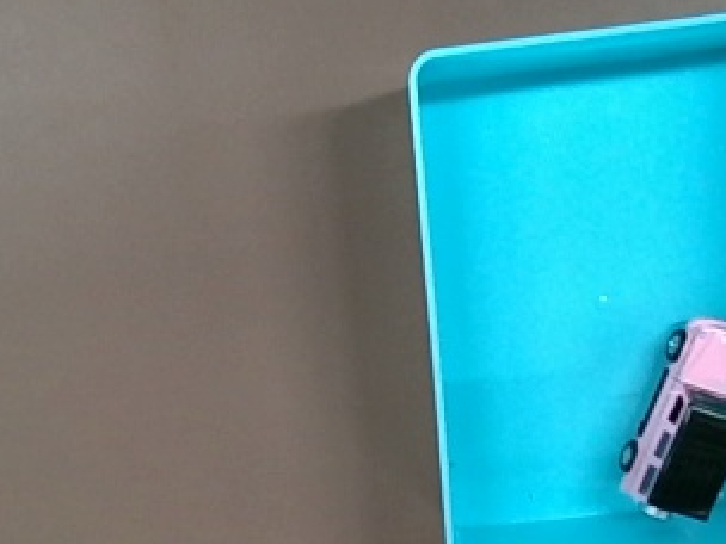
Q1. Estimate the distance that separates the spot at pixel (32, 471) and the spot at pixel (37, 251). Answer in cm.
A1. 15.8 cm.

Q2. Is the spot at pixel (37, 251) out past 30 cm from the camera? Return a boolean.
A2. True

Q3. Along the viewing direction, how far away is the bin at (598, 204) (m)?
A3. 0.626 m.

